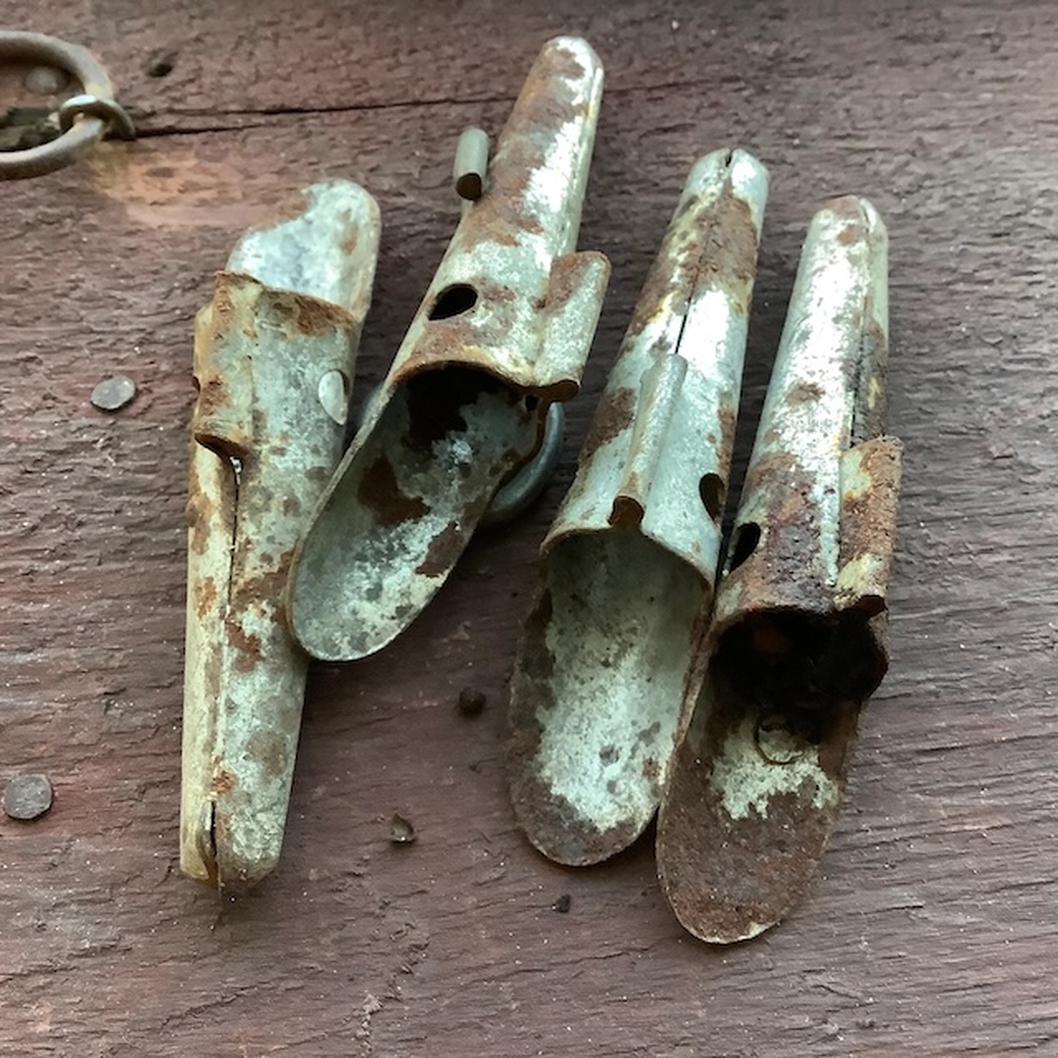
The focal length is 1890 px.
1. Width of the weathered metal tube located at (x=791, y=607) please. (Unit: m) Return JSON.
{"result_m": 0.021}
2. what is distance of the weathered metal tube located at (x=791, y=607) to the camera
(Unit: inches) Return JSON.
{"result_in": 8.8}
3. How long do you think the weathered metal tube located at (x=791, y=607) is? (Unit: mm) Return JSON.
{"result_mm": 93}
